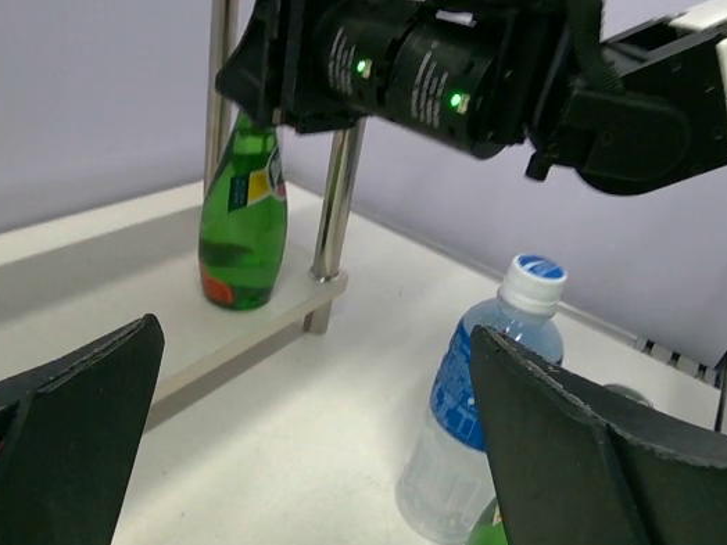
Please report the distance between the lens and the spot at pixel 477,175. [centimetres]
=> 75.4
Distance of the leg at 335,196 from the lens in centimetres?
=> 46.7
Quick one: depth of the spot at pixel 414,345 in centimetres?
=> 55.2
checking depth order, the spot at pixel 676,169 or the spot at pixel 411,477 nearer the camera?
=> spot at pixel 676,169
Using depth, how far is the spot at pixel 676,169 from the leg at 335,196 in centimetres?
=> 27.4
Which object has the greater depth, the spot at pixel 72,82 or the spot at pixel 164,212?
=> spot at pixel 164,212
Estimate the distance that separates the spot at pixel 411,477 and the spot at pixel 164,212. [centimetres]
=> 47.5
